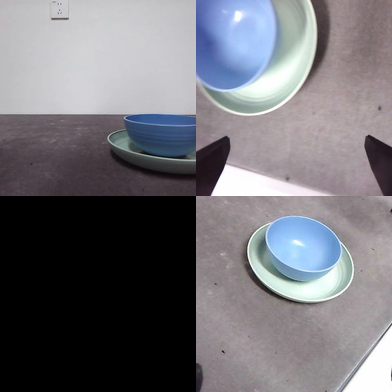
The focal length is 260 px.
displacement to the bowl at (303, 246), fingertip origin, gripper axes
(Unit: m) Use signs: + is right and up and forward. 0.010, 0.003, 0.421
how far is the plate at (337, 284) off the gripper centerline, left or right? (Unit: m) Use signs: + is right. 0.072
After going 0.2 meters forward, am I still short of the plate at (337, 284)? yes
